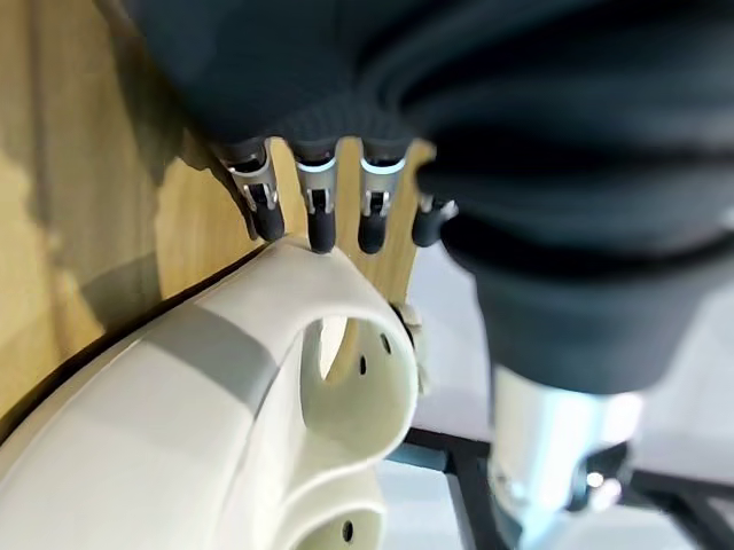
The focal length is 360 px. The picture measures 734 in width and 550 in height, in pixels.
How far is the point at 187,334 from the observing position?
5.8 centimetres

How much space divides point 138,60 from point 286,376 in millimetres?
64

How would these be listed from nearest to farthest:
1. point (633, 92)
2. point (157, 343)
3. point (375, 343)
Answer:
1. point (633, 92)
2. point (157, 343)
3. point (375, 343)

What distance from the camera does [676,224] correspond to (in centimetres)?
3.8

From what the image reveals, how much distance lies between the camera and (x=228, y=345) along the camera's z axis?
0.061m

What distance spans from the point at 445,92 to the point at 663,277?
0.034m

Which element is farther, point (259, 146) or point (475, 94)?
point (259, 146)

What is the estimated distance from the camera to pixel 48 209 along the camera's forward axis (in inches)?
1.68

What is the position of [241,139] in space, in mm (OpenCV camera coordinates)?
(-23, -27, 61)

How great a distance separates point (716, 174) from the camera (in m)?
0.049

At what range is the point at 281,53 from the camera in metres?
0.039

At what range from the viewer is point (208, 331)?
0.060m

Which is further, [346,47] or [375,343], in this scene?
[375,343]

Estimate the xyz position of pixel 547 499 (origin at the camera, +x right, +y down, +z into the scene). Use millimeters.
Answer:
(60, 71, 124)

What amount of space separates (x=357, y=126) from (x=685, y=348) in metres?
0.497

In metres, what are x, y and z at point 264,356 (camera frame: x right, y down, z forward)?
(-0.020, 0.011, 0.063)

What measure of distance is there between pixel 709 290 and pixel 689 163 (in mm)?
50

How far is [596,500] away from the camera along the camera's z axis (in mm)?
138

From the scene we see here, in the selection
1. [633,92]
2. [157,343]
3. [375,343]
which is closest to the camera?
[633,92]

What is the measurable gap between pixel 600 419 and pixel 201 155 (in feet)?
0.284

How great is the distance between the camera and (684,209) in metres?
0.037

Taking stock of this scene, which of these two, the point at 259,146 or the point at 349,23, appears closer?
the point at 349,23

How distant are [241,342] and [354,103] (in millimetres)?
42
